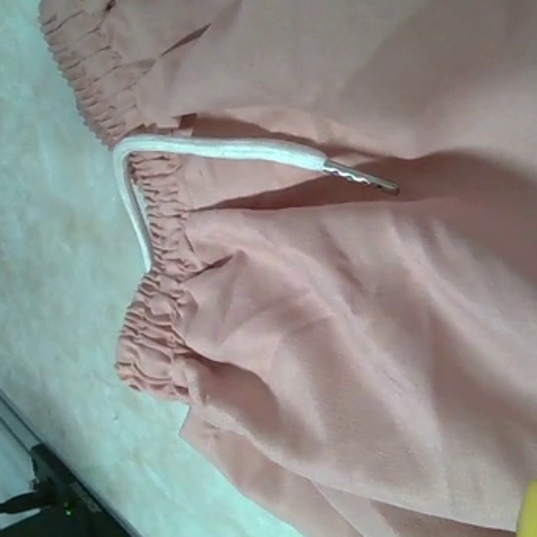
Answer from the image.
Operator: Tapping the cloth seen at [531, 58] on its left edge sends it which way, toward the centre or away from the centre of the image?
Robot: Away from the centre.
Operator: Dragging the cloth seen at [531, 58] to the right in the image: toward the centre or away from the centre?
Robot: Away from the centre.
